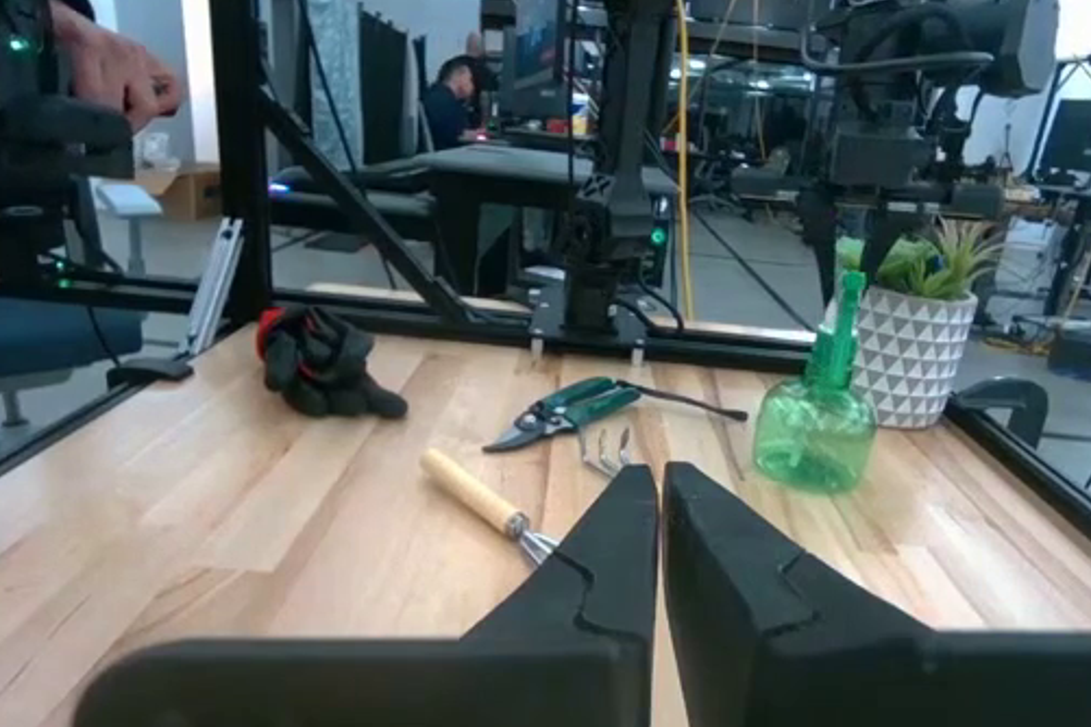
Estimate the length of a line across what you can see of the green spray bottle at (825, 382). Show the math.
Physical size ≈ 15.9 cm
Edge pixels: (804, 489), (847, 273)
Size in pixels = √((847 − 804)² + (489 − 273)²) = 220 px
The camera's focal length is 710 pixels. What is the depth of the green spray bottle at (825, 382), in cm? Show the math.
Depth = focal length × physical size / size in pixels = 710 × 15.9 / 220 = 51.3 cm
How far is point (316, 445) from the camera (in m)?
0.511
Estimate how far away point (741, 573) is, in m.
0.069
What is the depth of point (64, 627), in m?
0.321
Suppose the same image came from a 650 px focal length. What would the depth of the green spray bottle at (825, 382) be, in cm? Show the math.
Depth = focal length × physical size / size in pixels = 650 × 15.9 / 220 = 47.0 cm
